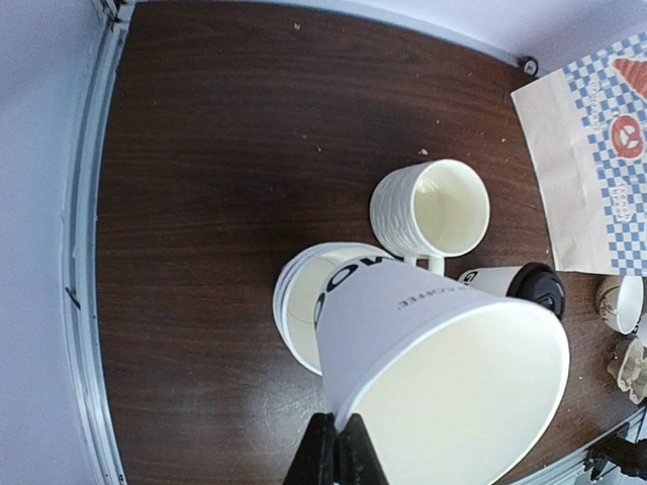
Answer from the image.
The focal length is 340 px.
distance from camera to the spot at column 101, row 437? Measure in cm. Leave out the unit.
29.3
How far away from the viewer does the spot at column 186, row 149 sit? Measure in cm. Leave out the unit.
31.3
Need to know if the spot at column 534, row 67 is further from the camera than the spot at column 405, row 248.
yes
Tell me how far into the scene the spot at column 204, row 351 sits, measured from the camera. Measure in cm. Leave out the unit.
32.2
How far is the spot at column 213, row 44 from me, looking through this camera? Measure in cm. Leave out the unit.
31.4
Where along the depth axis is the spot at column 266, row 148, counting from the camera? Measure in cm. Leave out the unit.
33.4
